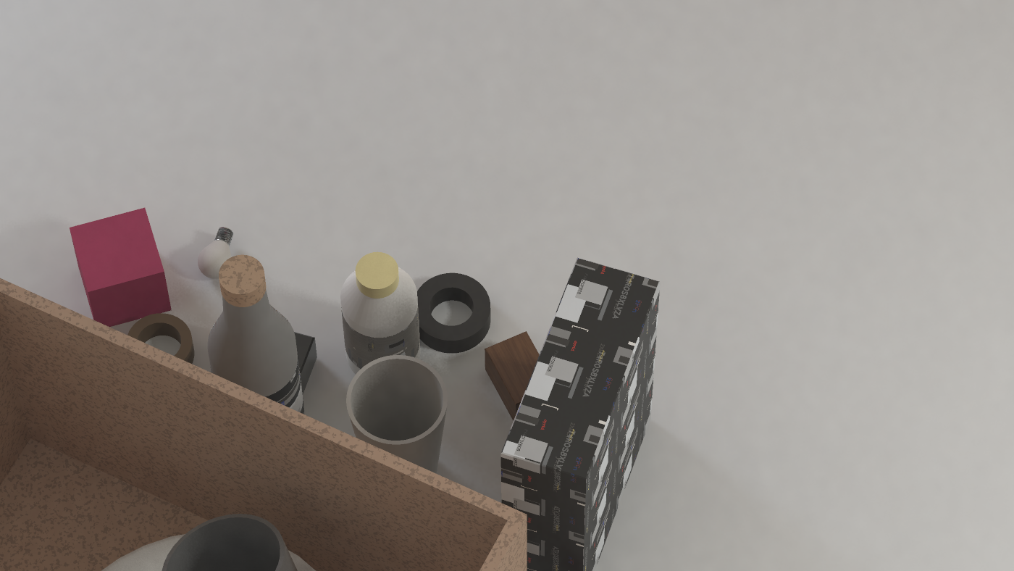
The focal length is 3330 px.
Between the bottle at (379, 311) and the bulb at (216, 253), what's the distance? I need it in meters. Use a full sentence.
Between the bottle at (379, 311) and the bulb at (216, 253), the distance is 0.17 m.
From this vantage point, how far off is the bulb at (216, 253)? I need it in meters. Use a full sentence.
In camera coordinates, the bulb at (216, 253) has a depth of 2.43 m.
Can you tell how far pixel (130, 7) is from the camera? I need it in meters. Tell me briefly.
By my estimate, pixel (130, 7) is 2.57 m from the camera.
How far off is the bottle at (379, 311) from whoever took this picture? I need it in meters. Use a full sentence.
The bottle at (379, 311) lies at roughly 2.32 m from the camera.
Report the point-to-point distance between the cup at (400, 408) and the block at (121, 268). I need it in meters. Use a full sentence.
Taking depth into account, the cup at (400, 408) and the block at (121, 268) are 0.23 m apart.
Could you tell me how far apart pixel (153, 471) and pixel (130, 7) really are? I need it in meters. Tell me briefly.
Between pixel (153, 471) and pixel (130, 7), the distance is 0.43 m.
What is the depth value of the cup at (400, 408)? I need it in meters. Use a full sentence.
The cup at (400, 408) appears at a camera distance of 2.33 m.
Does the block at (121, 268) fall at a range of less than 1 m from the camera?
No.
